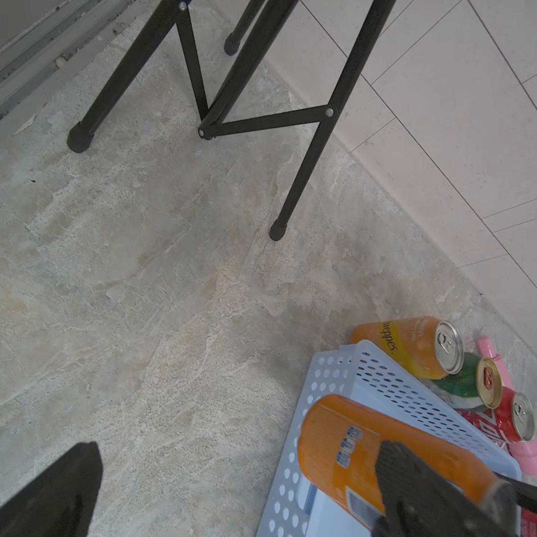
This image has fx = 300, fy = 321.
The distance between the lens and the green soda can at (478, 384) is 33.7 cm.
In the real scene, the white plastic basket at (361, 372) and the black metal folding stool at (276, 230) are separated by 19.1 cm, point to point.
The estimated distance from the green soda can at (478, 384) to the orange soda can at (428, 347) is 8.9 cm.
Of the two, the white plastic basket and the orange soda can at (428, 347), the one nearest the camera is the orange soda can.
